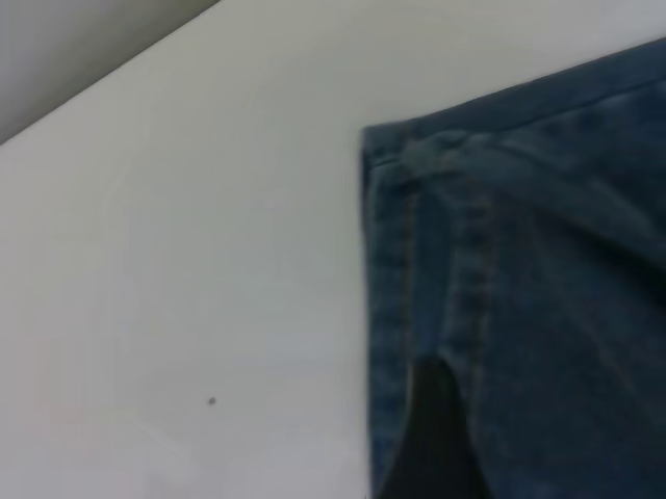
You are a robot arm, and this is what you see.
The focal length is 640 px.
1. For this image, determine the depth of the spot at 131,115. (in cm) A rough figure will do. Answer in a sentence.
The depth is 28 cm.
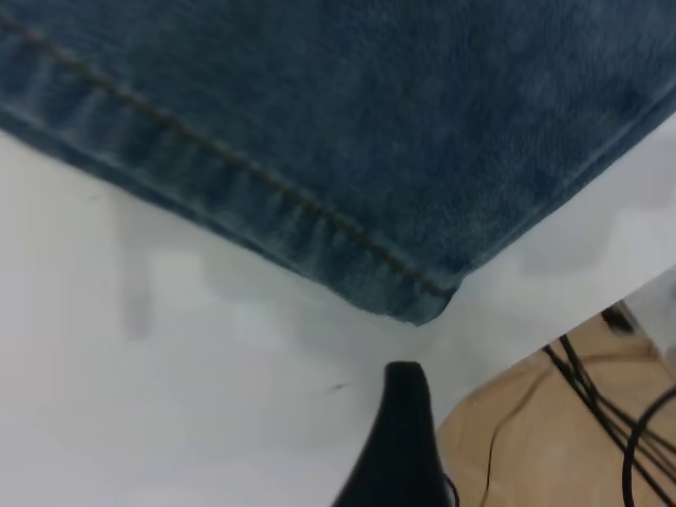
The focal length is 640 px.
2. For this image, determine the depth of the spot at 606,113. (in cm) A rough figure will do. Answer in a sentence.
The depth is 15 cm.
